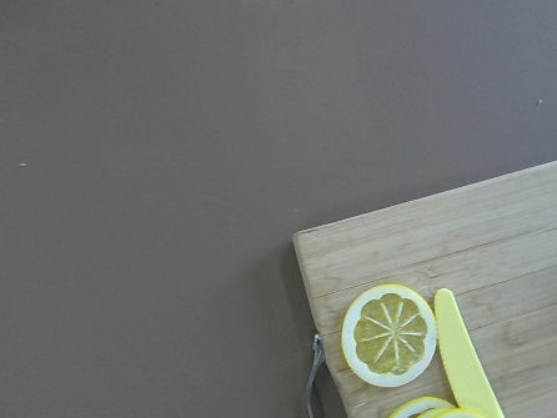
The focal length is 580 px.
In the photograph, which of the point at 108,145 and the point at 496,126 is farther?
the point at 496,126

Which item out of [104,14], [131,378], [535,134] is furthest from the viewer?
[535,134]

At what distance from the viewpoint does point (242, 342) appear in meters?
0.352

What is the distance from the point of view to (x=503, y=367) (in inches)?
13.86

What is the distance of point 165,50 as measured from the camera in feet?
1.209

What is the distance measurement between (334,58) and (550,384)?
0.247m

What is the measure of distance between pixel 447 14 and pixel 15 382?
0.359 meters

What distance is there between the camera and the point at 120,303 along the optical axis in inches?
13.65

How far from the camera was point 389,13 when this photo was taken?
390 millimetres

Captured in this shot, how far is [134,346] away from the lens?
0.345m

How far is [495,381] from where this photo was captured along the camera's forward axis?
35.0cm

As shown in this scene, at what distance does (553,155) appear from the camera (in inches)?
15.42

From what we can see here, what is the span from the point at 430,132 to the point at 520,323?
13.4 centimetres

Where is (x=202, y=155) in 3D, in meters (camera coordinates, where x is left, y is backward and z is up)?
(0.047, -0.363, 0.034)

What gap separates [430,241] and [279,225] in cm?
9.4

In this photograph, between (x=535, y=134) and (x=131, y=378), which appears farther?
(x=535, y=134)

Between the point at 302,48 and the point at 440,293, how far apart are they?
18.0cm

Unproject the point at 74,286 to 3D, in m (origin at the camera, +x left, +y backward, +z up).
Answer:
(0.120, -0.345, -0.046)

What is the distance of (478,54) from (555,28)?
62mm

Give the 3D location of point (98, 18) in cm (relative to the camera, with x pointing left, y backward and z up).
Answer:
(11.3, -36.6, 12.0)

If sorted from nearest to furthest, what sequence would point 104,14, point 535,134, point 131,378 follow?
point 131,378
point 104,14
point 535,134

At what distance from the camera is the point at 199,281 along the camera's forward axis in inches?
13.93
